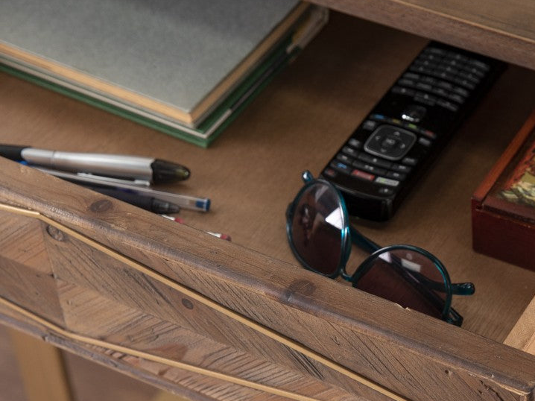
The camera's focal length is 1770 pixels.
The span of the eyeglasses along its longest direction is 13.5 cm.
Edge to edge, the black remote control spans 5.5 cm.
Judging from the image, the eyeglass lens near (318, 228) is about 6.1 cm long.
